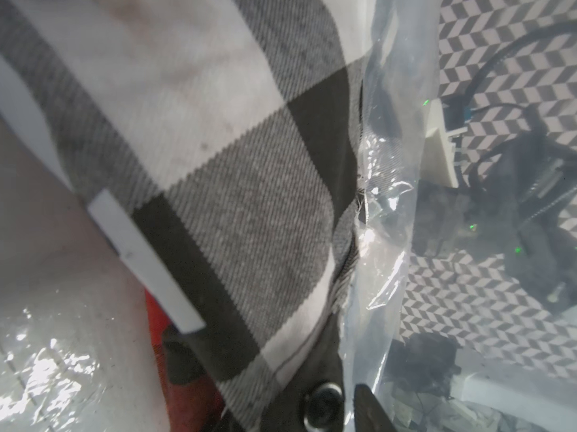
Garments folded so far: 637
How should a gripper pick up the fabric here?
Pinch a fold gently
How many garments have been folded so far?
637 garments
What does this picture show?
A close-up of black-and-white checked fabric beside clear plastic, with some red material beneath it and a patterned surface in the background.
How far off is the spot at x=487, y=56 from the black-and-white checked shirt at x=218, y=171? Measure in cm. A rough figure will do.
About 65 cm.
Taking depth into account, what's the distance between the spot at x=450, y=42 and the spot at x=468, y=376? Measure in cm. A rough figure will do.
About 58 cm.
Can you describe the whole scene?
Checked cloth in black, grey and white fills much of the view, with a bit of red material below it and a shiny round piece near the bottom. Clear, shiny plastic runs alongside the cloth. Behind it are dark, blurry equipment and cables against a grey-and-white zigzag pattern.
